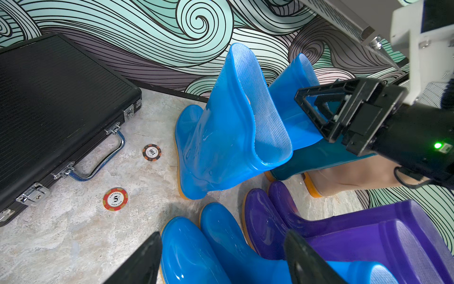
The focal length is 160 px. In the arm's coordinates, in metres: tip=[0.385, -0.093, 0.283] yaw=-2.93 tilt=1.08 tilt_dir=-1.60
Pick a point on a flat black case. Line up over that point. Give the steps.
Flat black case: pixel (49, 98)
Spot straight below the gripper: (169, 245)
Gap right in the picture ≈ -0.244 m
Gap up in the picture ≈ 0.205 m
Picture right, in the arm's axes = (cos(yaw), sin(yaw)) = (cos(-2.93), sin(-2.93)) = (-0.978, -0.210)
Picture up, in the arm's axes = (-sin(yaw), cos(yaw)) = (0.210, -0.978)
Move = gap right × picture right + gap up × picture up = -0.244 × (-0.978, -0.210) + 0.205 × (0.210, -0.978) = (0.282, -0.149) m
New position = tip + move = (0.385, -0.093) + (0.282, -0.149) = (0.667, -0.242) m
Distance to move = √(0.282² + (-0.149)²) = 0.319 m
Lined up before the move (within 0.02 m)? 0.319 ≥ 0.02, so no
